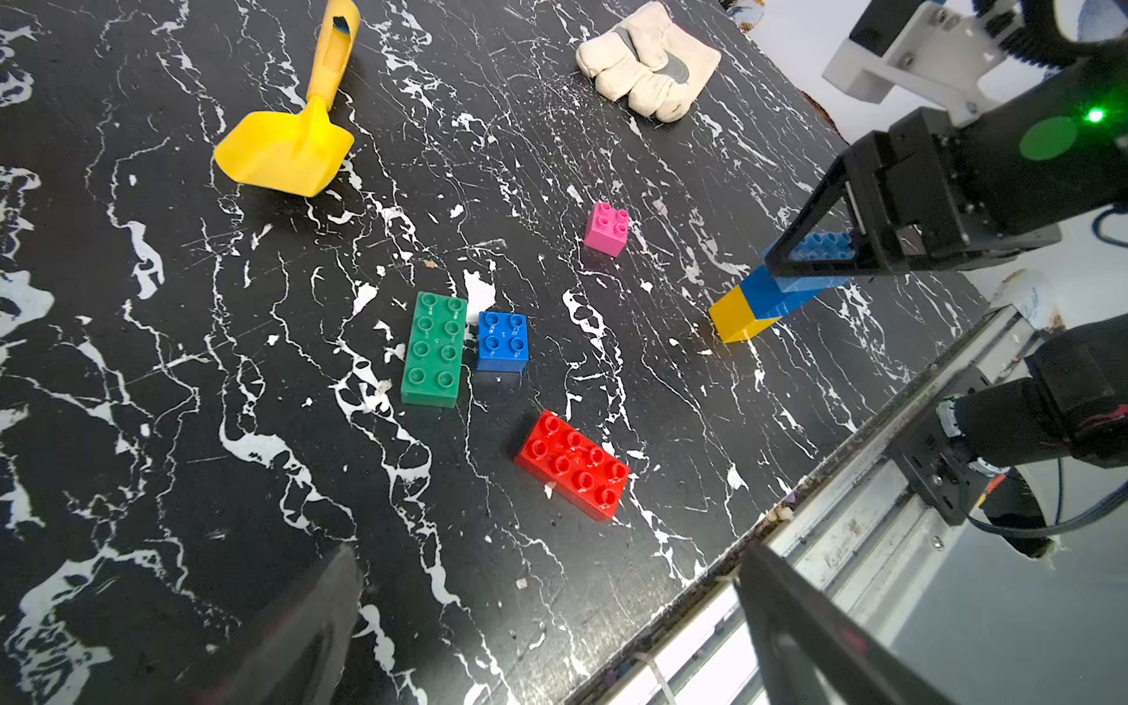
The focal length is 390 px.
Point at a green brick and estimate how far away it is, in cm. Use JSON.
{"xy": [432, 368], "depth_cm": 22.9}
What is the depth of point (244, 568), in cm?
18.1
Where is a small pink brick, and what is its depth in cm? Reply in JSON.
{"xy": [608, 221], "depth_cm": 32.4}
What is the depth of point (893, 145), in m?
0.189
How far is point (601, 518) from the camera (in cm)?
23.5
